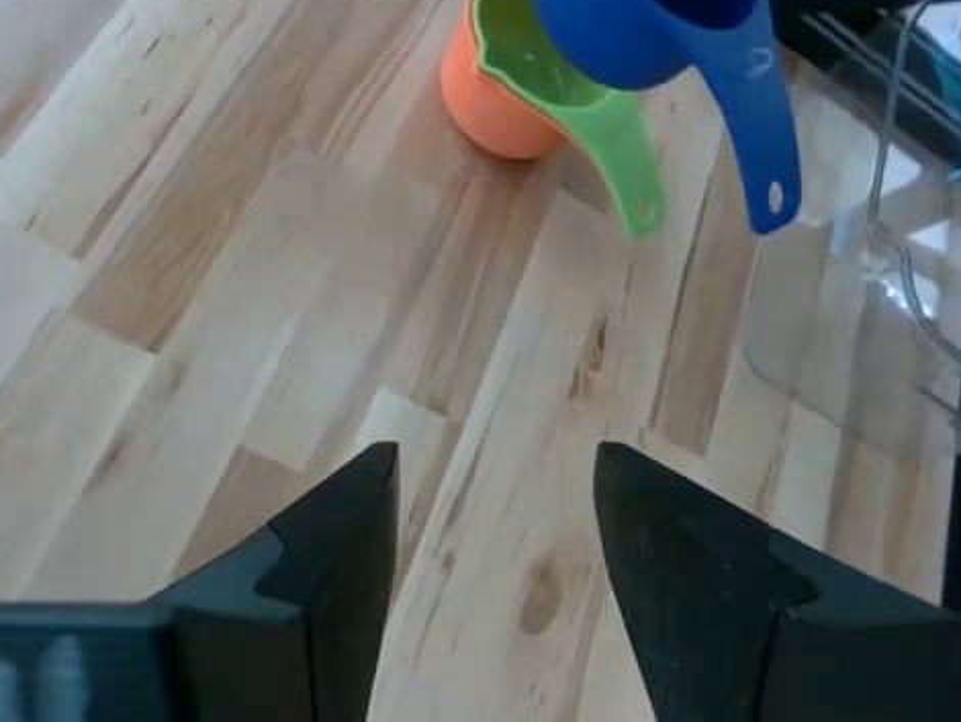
<question>how far forward must the claw go to be level with the blue cup at <634, 33>
A: 7.3 cm
B: 14.4 cm</question>
<answer>B</answer>
<question>In the left-right direction, how far is the blue cup at <634, 33> from the fingers?
A: left: 5.2 cm
B: right: 5.2 cm</question>
<answer>B</answer>
<question>In the wrist camera image, does the gripper need to move up or down to point straight at the blue cup at <634, 33>?
A: down
B: up</question>
<answer>B</answer>
